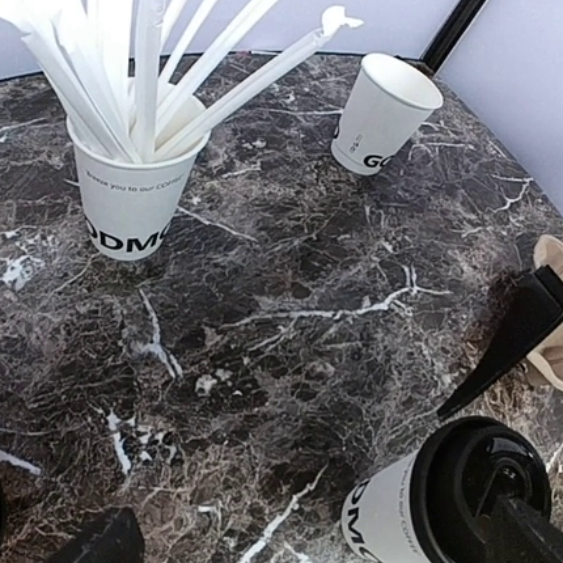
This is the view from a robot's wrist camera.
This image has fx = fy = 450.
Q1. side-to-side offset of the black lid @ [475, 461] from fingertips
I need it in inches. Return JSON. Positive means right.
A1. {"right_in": 3.0}

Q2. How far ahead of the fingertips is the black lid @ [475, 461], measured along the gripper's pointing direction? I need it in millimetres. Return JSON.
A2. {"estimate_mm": 80}

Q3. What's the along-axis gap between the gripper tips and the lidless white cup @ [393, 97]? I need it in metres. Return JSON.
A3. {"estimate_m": 0.351}

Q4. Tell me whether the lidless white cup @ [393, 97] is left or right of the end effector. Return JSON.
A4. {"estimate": "right"}

